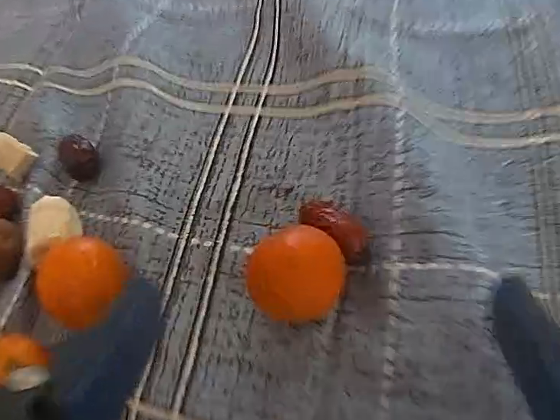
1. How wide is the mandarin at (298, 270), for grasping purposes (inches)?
roughly 1.3 in
